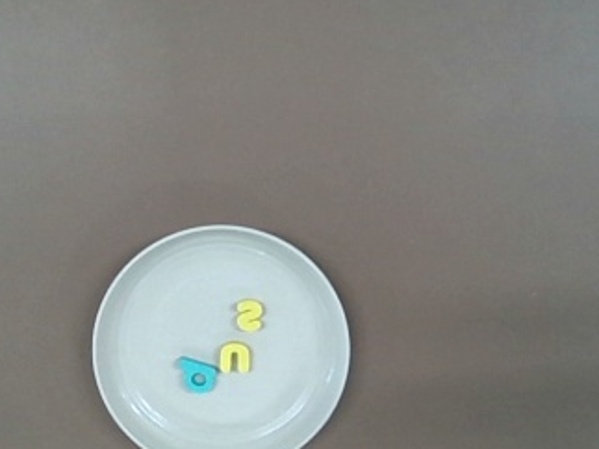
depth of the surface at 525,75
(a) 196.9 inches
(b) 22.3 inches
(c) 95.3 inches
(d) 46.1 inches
(b)
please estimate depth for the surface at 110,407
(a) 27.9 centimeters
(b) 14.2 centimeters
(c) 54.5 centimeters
(c)
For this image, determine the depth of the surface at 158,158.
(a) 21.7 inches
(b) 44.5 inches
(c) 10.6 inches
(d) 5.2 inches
(a)
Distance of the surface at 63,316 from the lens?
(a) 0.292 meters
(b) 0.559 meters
(b)
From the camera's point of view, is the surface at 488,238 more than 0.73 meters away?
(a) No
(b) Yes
(a)
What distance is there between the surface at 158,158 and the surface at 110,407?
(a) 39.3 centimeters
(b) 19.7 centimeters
(b)
